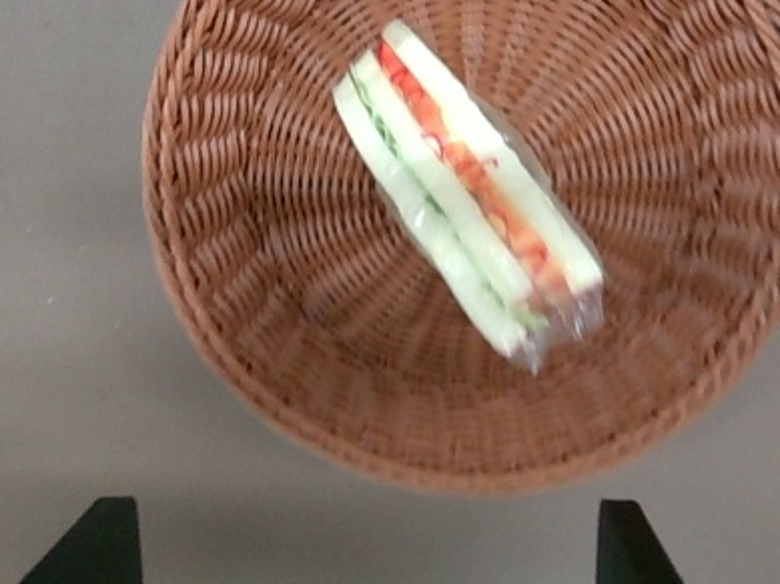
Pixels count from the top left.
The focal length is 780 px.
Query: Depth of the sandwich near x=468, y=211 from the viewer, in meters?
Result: Looks like 0.292m.
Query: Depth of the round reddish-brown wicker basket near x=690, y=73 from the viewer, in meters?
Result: Looks like 0.360m.
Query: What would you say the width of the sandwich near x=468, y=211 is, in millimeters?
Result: Best guess: 53mm.
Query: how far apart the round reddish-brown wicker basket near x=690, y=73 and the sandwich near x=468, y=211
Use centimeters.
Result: Roughly 14.3cm in a straight line.
